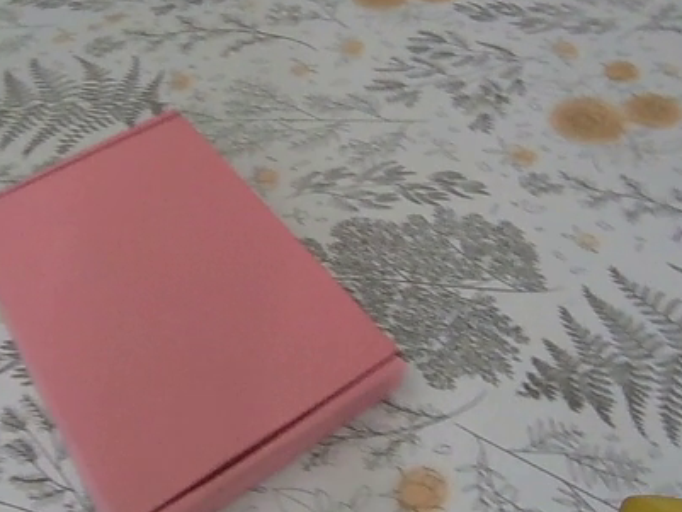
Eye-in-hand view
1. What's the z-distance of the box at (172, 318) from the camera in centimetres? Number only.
28.7
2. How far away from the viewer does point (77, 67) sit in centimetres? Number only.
44.3
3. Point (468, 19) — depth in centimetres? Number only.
47.7
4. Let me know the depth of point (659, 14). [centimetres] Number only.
48.1
